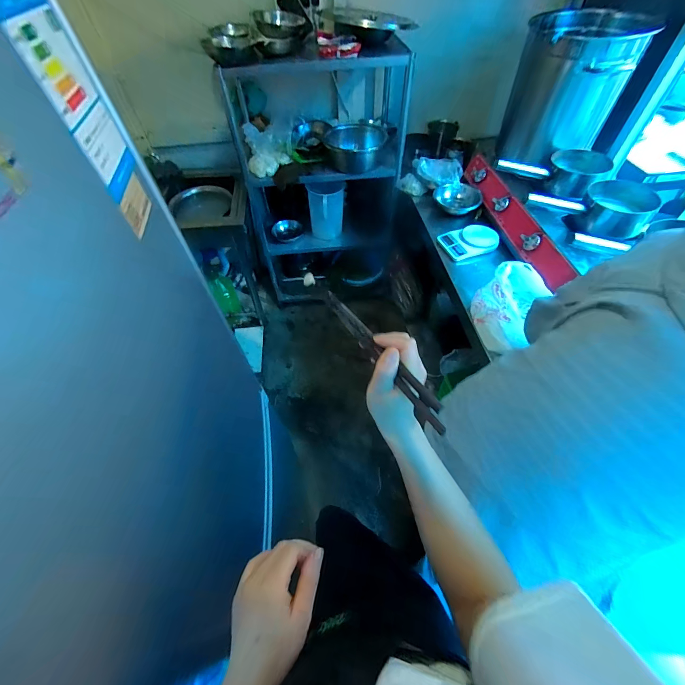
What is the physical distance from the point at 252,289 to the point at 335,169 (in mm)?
748

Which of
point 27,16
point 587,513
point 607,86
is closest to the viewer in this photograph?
point 27,16

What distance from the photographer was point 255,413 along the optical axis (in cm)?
76.7

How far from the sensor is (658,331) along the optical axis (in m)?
0.347

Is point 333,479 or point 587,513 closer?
point 587,513

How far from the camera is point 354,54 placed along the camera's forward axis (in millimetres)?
1045

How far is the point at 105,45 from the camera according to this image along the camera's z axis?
1.293 metres

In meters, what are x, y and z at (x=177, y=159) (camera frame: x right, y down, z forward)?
(-0.831, -0.921, 1.576)

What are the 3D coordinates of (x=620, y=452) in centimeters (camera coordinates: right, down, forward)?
(31.5, 12.4, 35.4)

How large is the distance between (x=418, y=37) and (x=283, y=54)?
1.948ft

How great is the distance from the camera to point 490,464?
459 millimetres

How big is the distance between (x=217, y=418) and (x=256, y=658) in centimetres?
49.2

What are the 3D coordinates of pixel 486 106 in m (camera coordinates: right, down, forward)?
(0.671, -1.097, 1.455)

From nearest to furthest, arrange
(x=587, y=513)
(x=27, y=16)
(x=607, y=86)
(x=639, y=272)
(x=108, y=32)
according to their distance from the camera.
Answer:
(x=27, y=16) < (x=587, y=513) < (x=639, y=272) < (x=607, y=86) < (x=108, y=32)

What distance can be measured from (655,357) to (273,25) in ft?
4.757

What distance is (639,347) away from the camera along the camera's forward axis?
35.7 centimetres

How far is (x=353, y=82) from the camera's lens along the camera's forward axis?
144.1cm

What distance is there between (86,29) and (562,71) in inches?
68.09

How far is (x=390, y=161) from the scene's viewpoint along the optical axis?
141.6 cm

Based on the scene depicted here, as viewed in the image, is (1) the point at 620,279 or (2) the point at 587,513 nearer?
(2) the point at 587,513

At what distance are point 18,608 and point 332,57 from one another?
4.995 ft

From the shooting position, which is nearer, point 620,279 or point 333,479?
point 620,279

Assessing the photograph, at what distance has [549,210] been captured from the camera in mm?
1025
